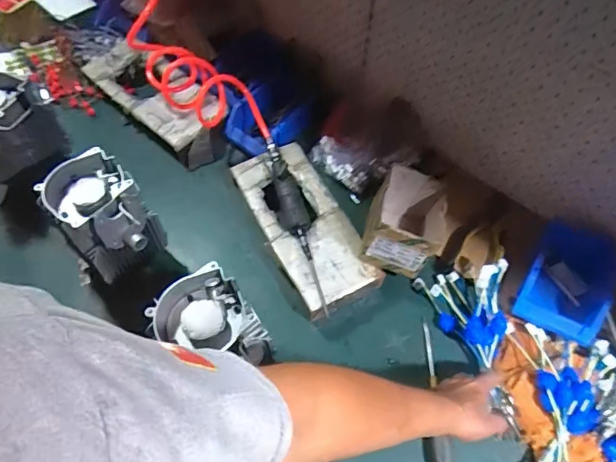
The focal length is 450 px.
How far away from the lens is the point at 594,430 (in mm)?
637

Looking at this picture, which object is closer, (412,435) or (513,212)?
(412,435)

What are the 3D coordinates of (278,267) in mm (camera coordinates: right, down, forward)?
(-51, 64, 791)

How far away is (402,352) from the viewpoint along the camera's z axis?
2.352 feet

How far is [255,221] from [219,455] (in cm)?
61.1

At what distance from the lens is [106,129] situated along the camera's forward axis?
0.98 meters

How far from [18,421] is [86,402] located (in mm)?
24

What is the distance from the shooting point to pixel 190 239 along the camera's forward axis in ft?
3.04

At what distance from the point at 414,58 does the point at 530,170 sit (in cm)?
28.7

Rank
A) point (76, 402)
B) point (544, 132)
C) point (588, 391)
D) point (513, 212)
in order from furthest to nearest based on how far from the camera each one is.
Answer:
point (513, 212) → point (544, 132) → point (588, 391) → point (76, 402)

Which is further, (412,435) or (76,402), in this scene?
(412,435)

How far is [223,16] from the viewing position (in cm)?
101.5

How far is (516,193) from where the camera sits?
852 millimetres

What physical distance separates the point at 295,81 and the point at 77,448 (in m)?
0.86

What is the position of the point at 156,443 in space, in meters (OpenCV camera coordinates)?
(-0.058, 0.083, 0.175)

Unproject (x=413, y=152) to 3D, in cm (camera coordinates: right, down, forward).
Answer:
(20.4, -15.3, 87.7)

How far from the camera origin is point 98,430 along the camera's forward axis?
151 millimetres

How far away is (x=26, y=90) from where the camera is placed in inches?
30.01

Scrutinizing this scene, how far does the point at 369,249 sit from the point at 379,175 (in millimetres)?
219

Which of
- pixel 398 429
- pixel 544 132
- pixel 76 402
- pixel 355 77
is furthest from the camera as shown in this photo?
pixel 355 77

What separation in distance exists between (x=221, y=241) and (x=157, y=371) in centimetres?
69.9

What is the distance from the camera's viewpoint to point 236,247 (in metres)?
0.85
